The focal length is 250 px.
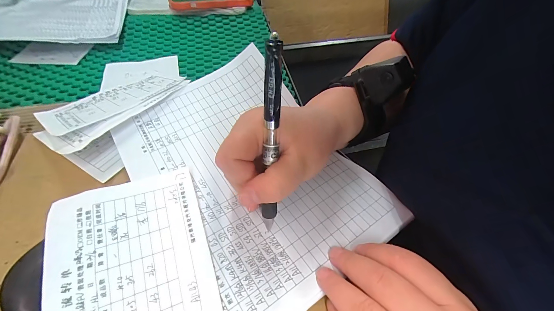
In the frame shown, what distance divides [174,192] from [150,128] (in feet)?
0.323

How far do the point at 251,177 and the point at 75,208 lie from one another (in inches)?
5.26

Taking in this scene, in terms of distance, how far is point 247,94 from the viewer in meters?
0.293

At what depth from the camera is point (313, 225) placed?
0.204 m

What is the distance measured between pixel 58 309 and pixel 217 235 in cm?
10.2

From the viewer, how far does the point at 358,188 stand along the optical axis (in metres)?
0.230

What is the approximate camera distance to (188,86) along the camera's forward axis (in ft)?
0.960

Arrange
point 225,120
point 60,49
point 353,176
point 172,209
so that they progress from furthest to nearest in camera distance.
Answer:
point 60,49 > point 225,120 > point 353,176 > point 172,209

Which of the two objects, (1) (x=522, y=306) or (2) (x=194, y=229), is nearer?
(1) (x=522, y=306)

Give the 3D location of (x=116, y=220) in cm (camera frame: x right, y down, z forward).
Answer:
(-11.9, 4.8, 18.4)

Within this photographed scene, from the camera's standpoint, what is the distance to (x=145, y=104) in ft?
0.890

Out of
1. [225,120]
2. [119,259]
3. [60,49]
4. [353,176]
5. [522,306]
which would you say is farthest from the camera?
[60,49]

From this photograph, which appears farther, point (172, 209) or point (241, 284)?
point (172, 209)

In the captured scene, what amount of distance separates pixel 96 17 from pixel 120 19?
1.51 inches

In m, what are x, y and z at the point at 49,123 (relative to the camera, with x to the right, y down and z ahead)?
(-0.250, -0.035, 0.272)

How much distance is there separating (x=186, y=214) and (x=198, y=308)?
65mm

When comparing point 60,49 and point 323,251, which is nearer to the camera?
point 323,251

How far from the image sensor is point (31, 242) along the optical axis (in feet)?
0.657

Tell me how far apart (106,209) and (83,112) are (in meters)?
0.162

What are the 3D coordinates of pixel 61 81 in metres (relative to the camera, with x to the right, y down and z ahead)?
(-0.313, -0.108, 0.359)

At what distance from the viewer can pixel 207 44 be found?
0.435 m

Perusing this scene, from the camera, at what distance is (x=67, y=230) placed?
174mm

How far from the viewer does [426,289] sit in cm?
13.6
